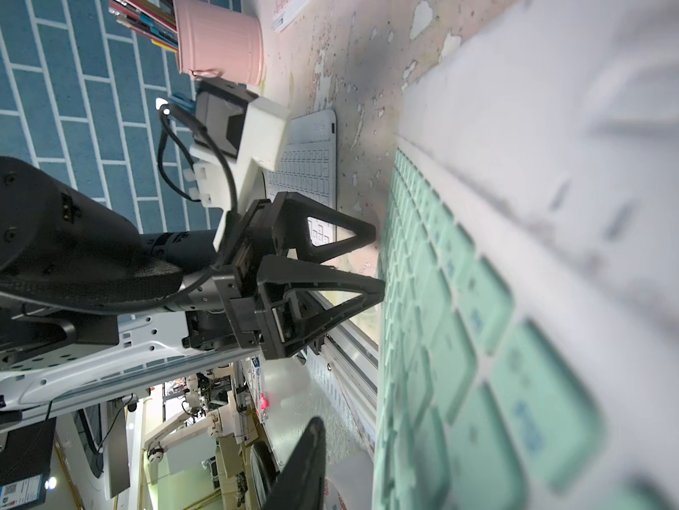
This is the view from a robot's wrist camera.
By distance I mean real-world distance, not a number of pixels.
Give an estimate of the distance between point (451, 459) and point (314, 80).
Answer:
about 36.0 centimeters
Give an estimate of the distance between point (234, 47) and point (196, 60).
Answer:
about 5.7 centimeters
Give an estimate of the distance between point (254, 50) and point (71, 122).
Answer:
about 33.4 centimeters
